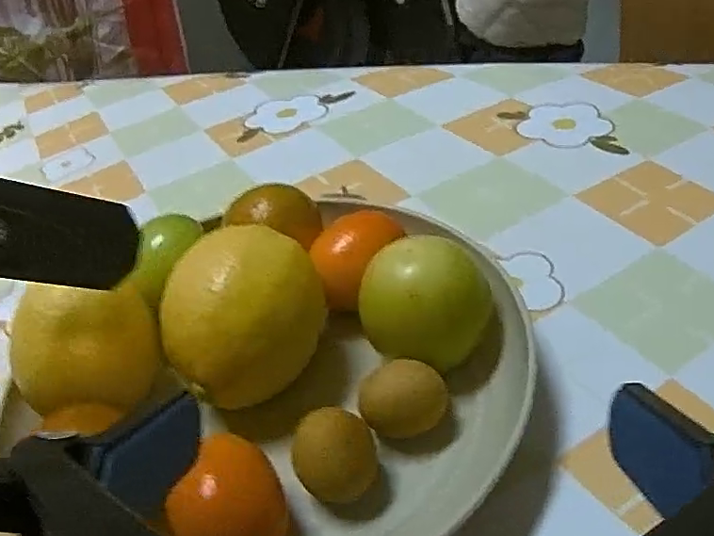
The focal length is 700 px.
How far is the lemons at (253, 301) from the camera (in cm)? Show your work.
True span ≈ 5.8 cm
Edges: (181, 374), (305, 250)
Apparent span = √((305 - 181)² + (374 - 250)²) = 175 px
Distance from the camera = focal length · true span / apparent span = 700 · 5.8 / 175 = 23.2 cm
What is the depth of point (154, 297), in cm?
25.0
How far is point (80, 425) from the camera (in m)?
0.196
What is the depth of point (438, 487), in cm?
19.8
